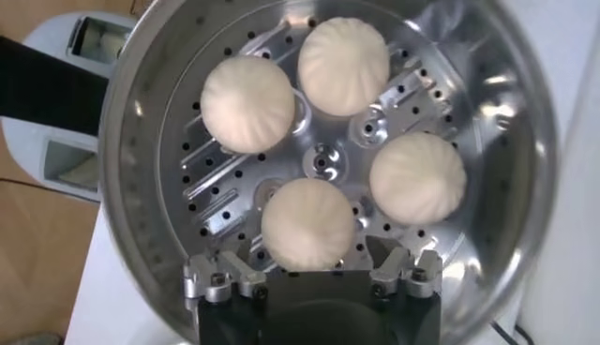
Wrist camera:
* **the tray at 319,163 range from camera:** 27.0 centimetres
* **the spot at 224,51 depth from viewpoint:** 26.6 centimetres
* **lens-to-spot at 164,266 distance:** 23.0 centimetres
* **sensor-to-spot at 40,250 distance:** 115.7 centimetres
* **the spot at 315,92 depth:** 23.8 centimetres
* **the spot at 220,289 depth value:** 14.5 centimetres
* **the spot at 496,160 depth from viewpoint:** 23.4 centimetres
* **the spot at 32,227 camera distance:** 115.4 centimetres
